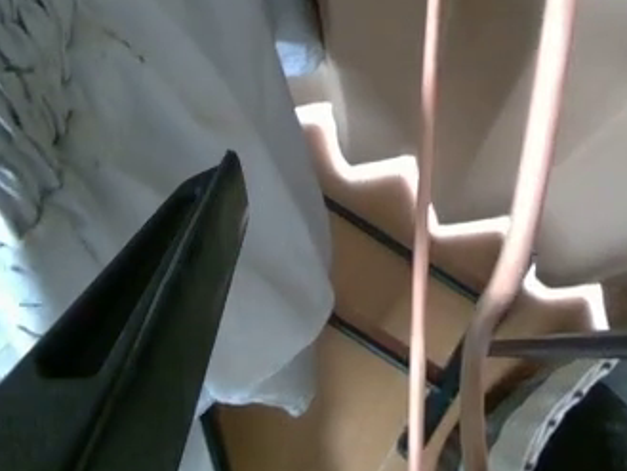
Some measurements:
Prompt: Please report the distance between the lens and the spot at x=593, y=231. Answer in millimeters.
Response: approx. 717 millimeters

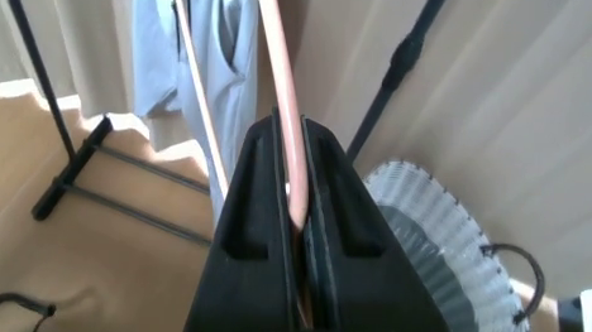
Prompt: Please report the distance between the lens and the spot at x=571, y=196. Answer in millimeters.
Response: approx. 960 millimeters

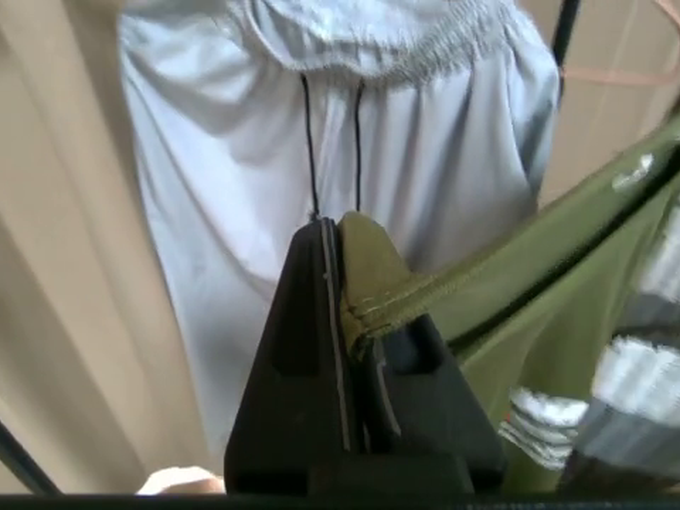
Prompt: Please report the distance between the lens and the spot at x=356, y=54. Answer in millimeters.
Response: approx. 381 millimeters

